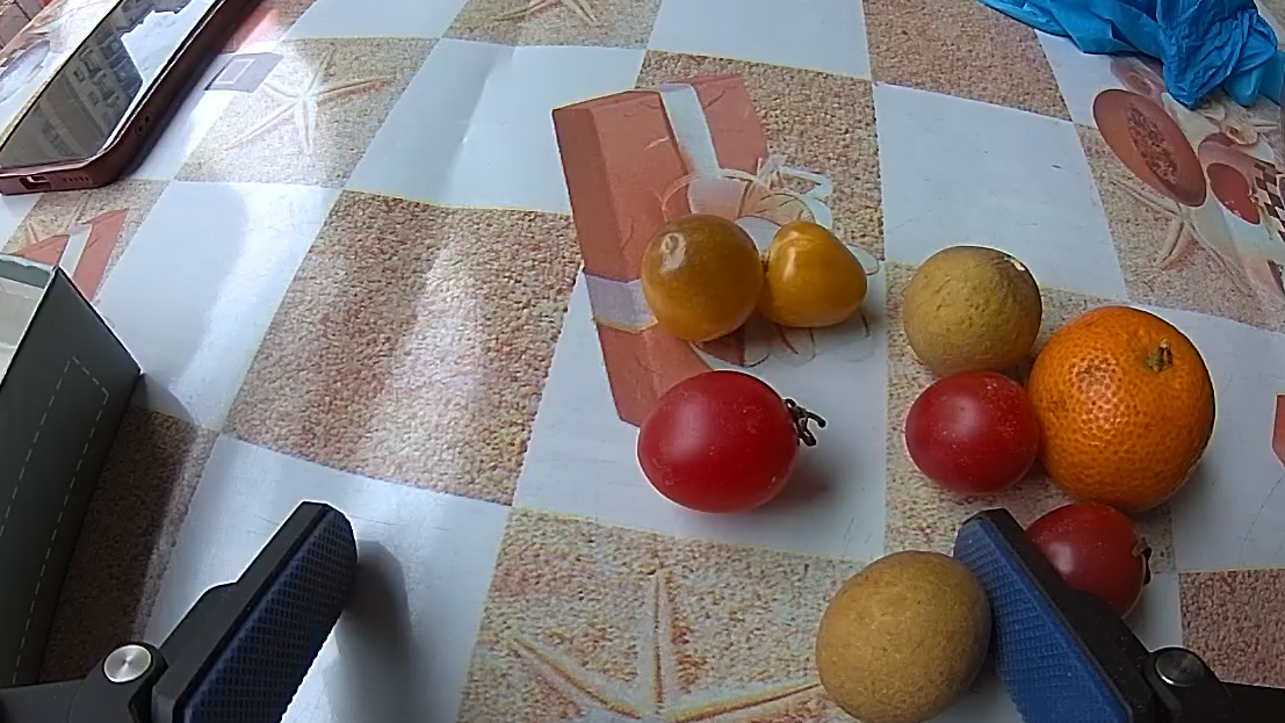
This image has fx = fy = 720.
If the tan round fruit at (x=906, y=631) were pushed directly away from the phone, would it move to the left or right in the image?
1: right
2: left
1
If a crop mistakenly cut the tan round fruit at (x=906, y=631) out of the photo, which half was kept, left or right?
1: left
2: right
1
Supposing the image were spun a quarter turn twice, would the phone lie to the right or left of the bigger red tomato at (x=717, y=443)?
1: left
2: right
2
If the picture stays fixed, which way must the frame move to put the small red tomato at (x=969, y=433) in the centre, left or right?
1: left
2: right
2
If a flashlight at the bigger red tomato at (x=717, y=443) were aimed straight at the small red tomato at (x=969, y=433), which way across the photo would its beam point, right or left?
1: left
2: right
2
